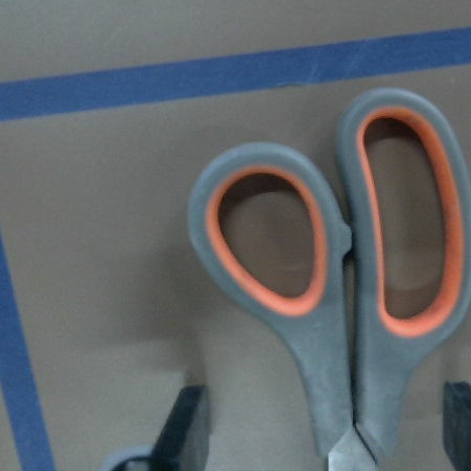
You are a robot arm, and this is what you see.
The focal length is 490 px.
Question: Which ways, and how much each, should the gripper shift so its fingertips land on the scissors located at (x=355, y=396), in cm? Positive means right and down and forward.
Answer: (+0.8, -1.1, -1.7)

